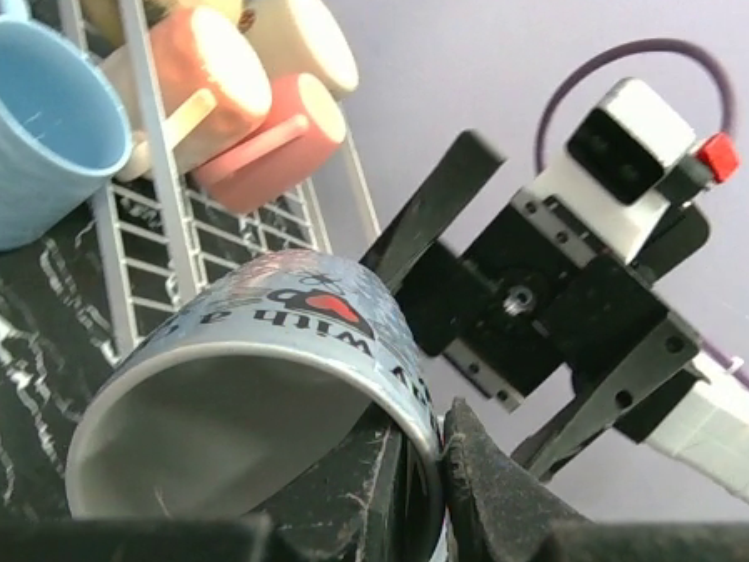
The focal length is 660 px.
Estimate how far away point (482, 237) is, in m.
0.318
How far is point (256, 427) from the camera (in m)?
0.159
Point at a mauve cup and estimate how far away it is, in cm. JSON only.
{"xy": [254, 382], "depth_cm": 15.7}
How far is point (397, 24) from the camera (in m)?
0.696
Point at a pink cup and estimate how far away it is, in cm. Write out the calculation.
Location: (302, 132)
Edge pixels: (224, 205), (328, 89)
Apparent size = √((328 − 224)² + (205 − 89)²) = 156 px
True size ≈ 12.0 cm
Depth = focal length × true size / apparent size = 660 × 12.0 / 156 = 50.8 cm
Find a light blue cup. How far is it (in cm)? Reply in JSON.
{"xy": [50, 129], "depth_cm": 39.0}
